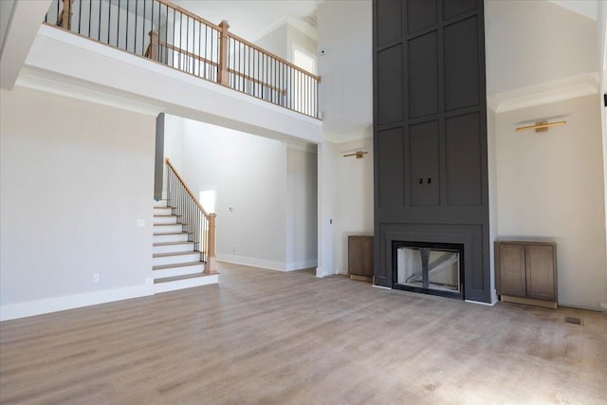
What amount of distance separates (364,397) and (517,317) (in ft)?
9.56

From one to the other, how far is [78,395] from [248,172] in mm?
6442

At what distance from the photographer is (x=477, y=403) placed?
217 cm

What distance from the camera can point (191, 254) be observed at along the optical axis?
6.27m

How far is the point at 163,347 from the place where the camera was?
3094mm

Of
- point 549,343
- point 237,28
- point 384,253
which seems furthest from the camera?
point 237,28

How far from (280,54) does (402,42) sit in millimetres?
3668

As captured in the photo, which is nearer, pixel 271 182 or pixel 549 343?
pixel 549 343

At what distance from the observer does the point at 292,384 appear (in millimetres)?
2400

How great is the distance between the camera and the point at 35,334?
3.44m

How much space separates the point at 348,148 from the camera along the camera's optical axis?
7.08m

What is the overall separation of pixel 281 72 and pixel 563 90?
19.7ft

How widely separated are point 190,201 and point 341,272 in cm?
371

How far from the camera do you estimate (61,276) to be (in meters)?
4.36

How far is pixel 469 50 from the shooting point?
489 centimetres

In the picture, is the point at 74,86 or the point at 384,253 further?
the point at 384,253

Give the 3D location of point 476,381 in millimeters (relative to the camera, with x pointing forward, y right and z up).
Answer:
(2459, 1329, -1376)

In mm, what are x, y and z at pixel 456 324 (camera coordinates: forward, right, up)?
(3777, 1807, -1443)

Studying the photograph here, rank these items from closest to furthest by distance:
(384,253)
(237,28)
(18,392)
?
(18,392) → (384,253) → (237,28)

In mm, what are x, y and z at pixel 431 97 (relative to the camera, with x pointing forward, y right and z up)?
(5270, 2099, 1732)

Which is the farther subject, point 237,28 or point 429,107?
point 237,28

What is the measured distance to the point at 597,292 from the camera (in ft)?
14.2

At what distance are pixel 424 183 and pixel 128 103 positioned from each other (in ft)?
16.0
